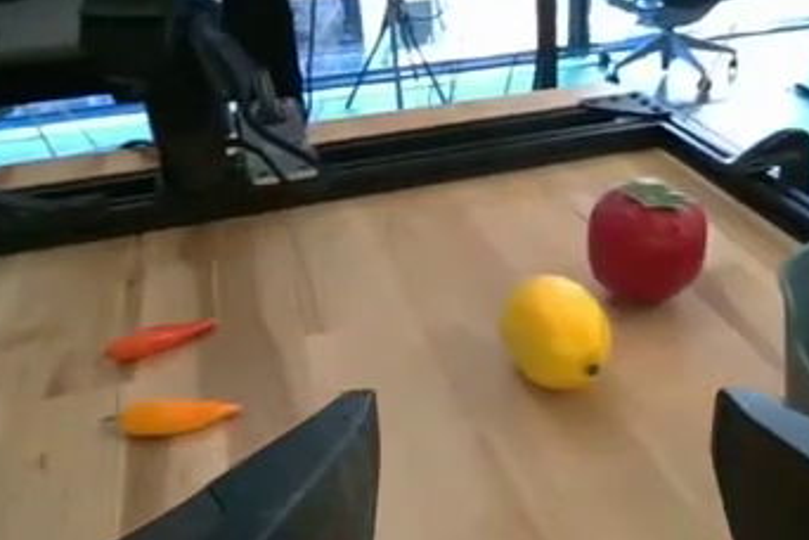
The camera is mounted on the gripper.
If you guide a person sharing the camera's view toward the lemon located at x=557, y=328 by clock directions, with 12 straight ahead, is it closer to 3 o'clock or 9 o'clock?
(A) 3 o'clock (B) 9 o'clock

(A) 3 o'clock

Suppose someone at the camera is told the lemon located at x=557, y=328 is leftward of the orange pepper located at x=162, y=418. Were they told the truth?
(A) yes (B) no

(B) no

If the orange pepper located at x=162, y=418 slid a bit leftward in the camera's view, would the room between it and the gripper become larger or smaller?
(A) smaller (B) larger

(B) larger

